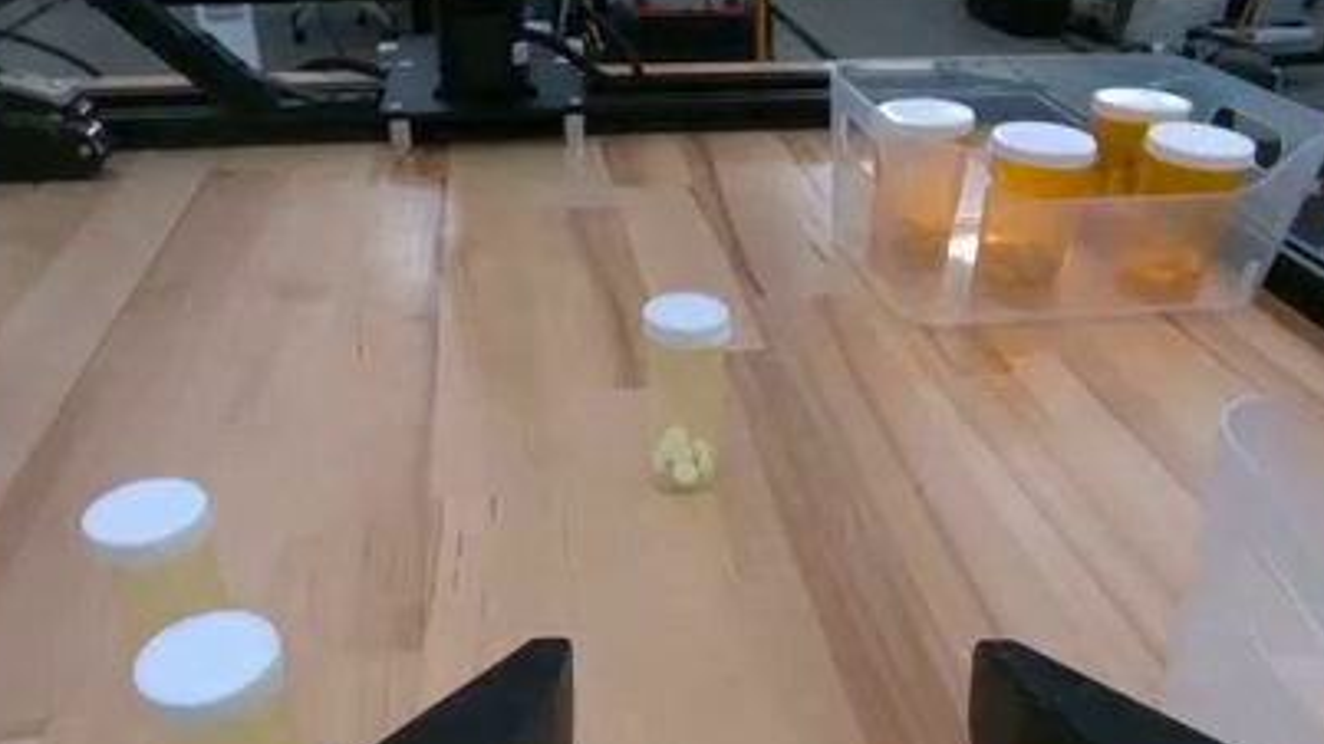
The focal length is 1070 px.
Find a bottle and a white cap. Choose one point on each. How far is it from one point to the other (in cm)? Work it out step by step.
Bottle: pixel (680, 314), depth: about 33.6 cm
White cap: pixel (212, 656), depth: about 20.5 cm
Offset in the image plane: about 12.5 cm
Depth offset = 33.6 - 20.5 = 13.1 cm
Total distance = sqrt(offset in the image plane^2 + depth offset^2) = sqrt(12.5^2 + 13.1^2) = 18.1 cm
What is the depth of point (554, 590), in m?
0.320
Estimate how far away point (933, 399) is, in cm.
41.8
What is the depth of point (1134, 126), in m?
0.490
